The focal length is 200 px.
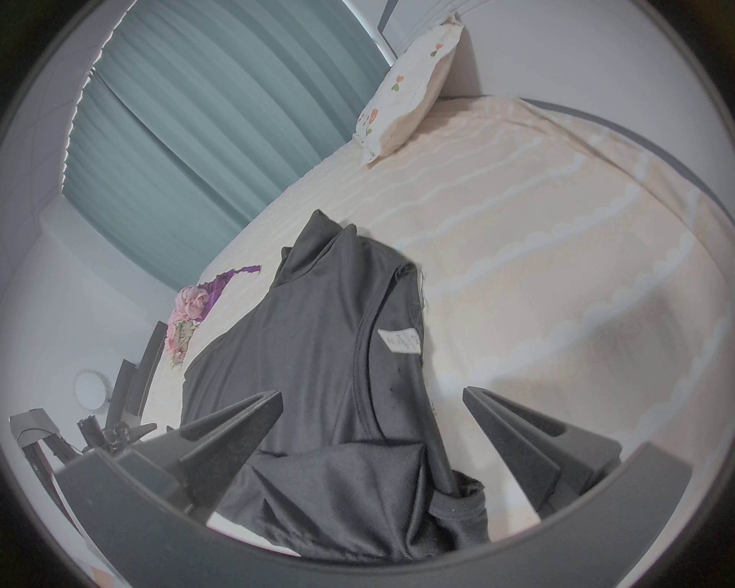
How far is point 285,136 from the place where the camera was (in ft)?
3.51

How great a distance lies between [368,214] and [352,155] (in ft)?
1.64

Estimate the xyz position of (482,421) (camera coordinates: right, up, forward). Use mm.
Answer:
(51, -56, 70)

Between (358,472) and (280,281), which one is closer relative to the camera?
(358,472)

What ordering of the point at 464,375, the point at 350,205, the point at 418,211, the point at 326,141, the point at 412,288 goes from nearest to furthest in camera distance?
the point at 464,375, the point at 412,288, the point at 418,211, the point at 350,205, the point at 326,141

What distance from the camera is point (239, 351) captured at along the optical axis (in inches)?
11.20

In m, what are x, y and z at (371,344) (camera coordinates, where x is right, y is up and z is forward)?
(0.004, -0.042, 0.163)

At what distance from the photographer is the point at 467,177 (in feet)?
0.75

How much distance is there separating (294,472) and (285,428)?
4.9 cm

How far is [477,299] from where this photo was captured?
0.14 metres

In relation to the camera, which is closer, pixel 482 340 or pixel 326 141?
pixel 482 340

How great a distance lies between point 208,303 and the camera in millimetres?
588

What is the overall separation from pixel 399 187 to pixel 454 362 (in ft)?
0.93

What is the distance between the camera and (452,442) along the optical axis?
97 millimetres

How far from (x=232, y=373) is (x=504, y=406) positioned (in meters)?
0.34

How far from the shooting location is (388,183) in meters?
0.33

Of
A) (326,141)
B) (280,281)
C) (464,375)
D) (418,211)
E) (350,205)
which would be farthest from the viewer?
(326,141)

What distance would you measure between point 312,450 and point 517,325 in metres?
0.18

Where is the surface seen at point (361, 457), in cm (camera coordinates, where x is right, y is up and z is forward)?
(-0.3, -10.8, 10.8)

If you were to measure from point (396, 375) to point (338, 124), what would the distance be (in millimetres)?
1529

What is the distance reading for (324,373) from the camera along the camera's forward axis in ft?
0.57

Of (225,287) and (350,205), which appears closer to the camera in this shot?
(350,205)

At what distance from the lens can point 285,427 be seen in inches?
6.40
